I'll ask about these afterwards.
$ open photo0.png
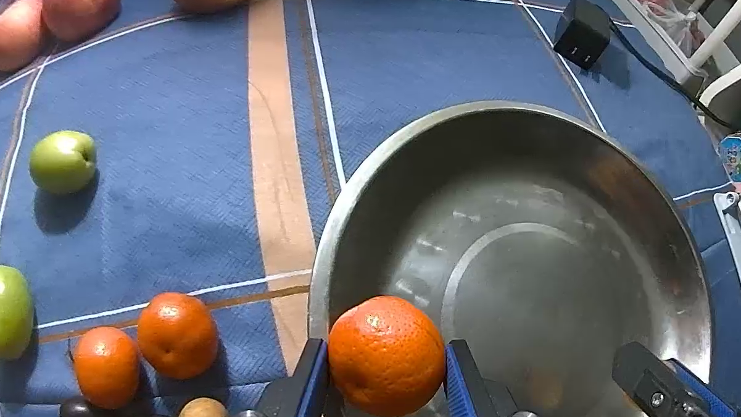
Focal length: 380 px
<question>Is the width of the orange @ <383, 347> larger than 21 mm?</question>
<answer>yes</answer>
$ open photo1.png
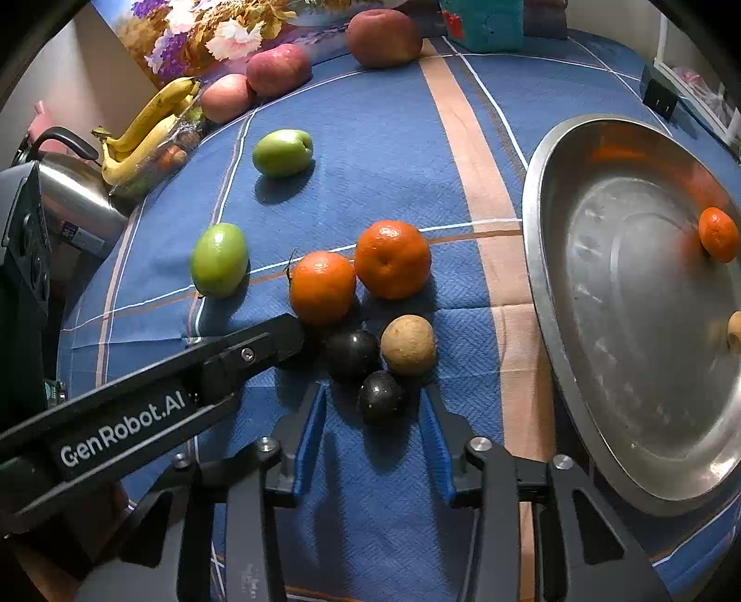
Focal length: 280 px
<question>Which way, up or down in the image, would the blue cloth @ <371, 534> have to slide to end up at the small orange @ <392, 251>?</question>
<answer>up</answer>
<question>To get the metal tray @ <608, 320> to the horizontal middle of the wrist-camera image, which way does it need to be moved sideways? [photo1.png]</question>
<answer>left</answer>
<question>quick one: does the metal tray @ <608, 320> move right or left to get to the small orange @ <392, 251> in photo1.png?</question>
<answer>left</answer>
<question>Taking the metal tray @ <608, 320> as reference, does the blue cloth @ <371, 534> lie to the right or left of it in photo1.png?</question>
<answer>left</answer>
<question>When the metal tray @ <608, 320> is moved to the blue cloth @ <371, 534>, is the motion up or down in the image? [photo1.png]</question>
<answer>down</answer>
